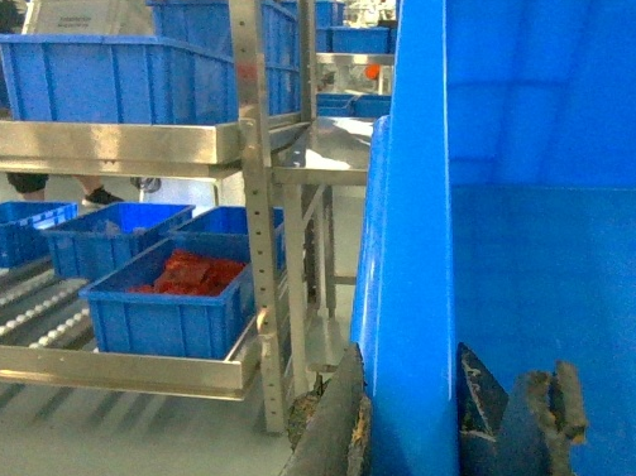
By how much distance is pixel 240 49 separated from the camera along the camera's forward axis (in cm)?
102.7

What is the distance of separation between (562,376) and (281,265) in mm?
1324

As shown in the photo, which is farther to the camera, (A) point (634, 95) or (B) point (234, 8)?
(B) point (234, 8)

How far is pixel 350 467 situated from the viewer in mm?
67

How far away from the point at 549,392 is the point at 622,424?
8.09 inches

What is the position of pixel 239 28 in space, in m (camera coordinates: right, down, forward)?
(-0.148, -0.404, 1.009)

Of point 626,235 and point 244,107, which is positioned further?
point 244,107

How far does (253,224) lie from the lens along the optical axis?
117.3 centimetres

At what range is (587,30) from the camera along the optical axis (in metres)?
0.21

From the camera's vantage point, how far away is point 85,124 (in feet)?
3.31

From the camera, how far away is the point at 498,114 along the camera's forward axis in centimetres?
25.9

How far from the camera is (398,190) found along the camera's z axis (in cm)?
11.3

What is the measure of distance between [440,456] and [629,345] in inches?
8.65

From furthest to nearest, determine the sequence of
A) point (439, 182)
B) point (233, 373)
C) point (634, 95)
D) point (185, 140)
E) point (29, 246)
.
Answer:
point (29, 246) > point (233, 373) > point (185, 140) > point (634, 95) > point (439, 182)

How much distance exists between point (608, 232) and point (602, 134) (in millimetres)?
56

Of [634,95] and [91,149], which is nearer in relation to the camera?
[634,95]

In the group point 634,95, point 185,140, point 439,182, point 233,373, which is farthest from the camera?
point 233,373

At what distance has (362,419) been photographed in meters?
0.07

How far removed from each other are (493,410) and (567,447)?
1.2 cm

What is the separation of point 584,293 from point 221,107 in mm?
1086

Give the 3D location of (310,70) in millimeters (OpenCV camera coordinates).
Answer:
(-21, -534, 1648)

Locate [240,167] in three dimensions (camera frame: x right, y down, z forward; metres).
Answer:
(-0.162, -0.151, 1.120)

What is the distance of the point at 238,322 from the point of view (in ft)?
4.24
